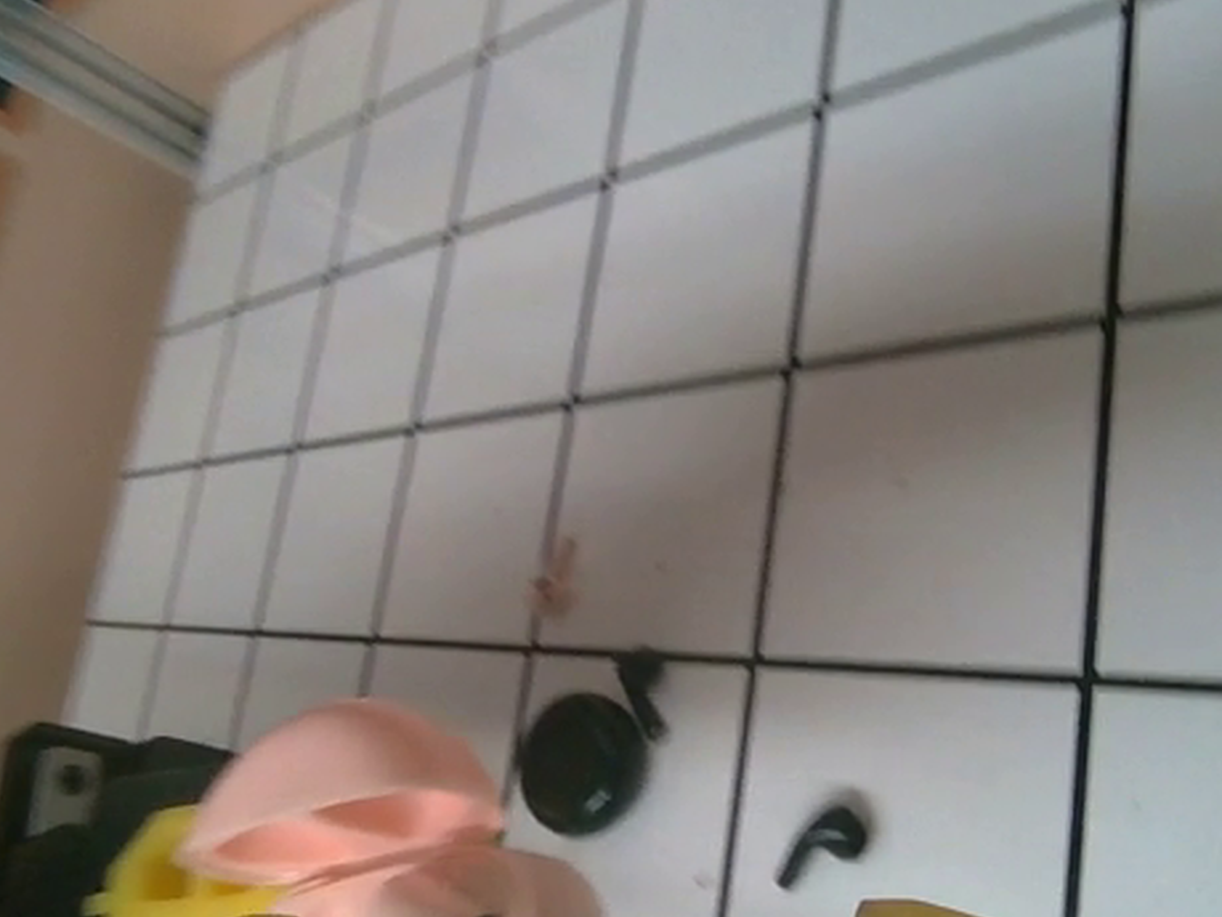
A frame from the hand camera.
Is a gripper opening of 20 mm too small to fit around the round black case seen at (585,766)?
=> yes
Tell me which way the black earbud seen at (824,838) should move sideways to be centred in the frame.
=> left
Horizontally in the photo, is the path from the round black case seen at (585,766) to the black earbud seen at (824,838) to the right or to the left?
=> right
